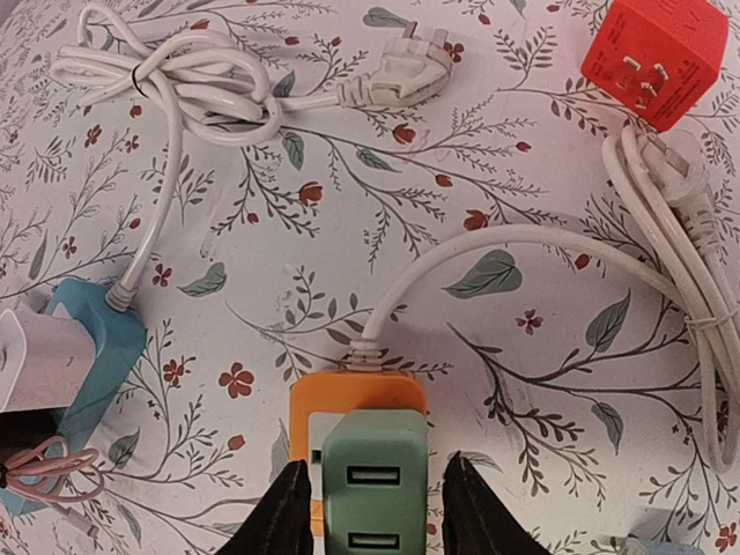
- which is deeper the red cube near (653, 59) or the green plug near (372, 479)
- I think the red cube.
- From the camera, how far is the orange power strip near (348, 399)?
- Around 132 millimeters.
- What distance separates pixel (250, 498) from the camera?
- Roughly 157 millimeters from the viewpoint.
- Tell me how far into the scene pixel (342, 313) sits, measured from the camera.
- Maybe 169 millimeters.
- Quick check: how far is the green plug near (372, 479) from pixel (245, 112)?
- ~168 millimeters
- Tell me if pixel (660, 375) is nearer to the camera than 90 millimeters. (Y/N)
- N.
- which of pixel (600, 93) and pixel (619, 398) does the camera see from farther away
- Pixel (600, 93), I'd say.
